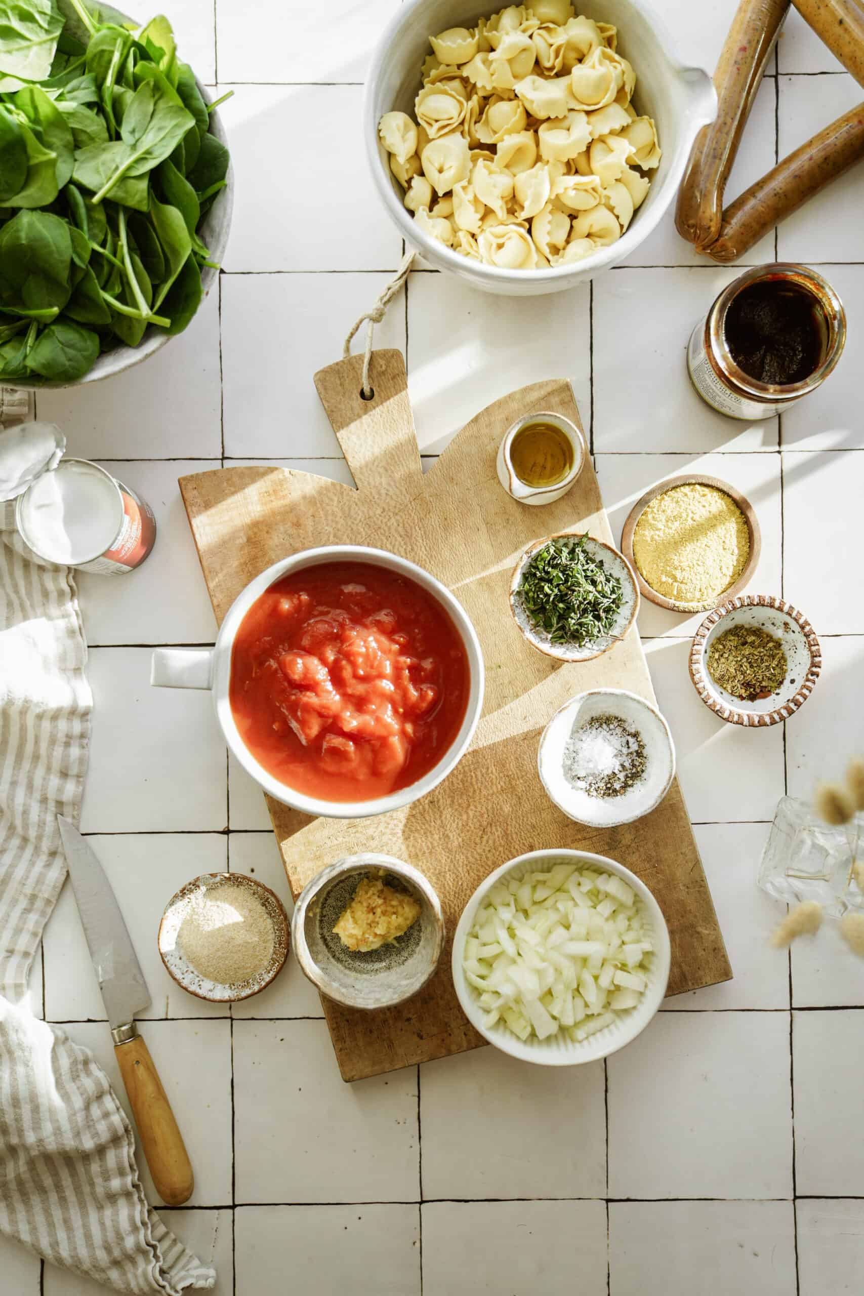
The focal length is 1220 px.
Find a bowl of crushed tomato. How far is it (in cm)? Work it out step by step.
Location: (346, 682)
Edges: (263, 573), (432, 788)
Size in pixels = √((432 - 263)² + (788 - 573)²) = 273 px
True size ≈ 13.4 cm
Depth = focal length × true size / size in pixels = 1220 × 13.4 / 273 = 59.9 cm
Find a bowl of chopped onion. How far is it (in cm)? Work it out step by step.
Location: (561, 958)
Edges: (468, 1017), (652, 896)
Size in pixels = √((652 - 468)² + (1017 - 896)²) = 220 px
True size ≈ 11.8 cm
Depth = focal length × true size / size in pixels = 1220 × 11.8 / 220 = 65.4 cm
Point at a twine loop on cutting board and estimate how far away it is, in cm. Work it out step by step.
Location: (377, 319)
Edges: (360, 394), (407, 251)
Size in pixels = √((407 - 360)² + (394 - 251)²) = 151 px
True size ≈ 8.4 cm
Depth = focal length × true size / size in pixels = 1220 × 8.4 / 151 = 67.9 cm
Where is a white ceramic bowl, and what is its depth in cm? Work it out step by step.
Location: (220, 677)
Edges: (153, 656), (482, 700)
Size in pixels = √((482 - 153)² + (700 - 656)²) = 332 px
True size ≈ 16.2 cm
Depth = focal length × true size / size in pixels = 1220 × 16.2 / 332 = 59.5 cm
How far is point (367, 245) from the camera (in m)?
0.71
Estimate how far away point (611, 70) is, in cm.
60.9
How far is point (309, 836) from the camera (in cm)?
67.4
